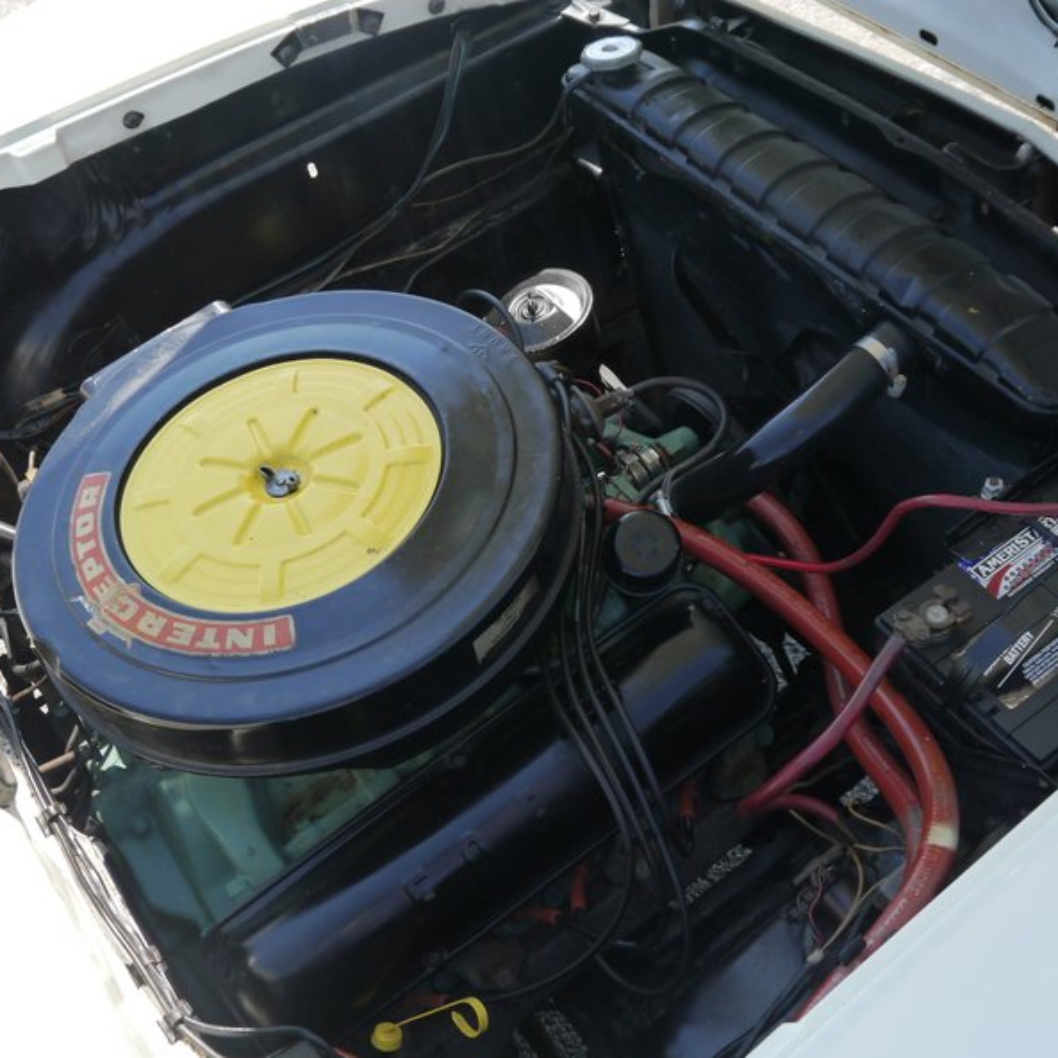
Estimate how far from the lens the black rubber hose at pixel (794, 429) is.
1.47m

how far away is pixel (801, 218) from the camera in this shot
1.55m

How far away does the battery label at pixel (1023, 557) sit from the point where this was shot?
1.37m

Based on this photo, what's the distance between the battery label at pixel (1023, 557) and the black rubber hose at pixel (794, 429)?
0.21m

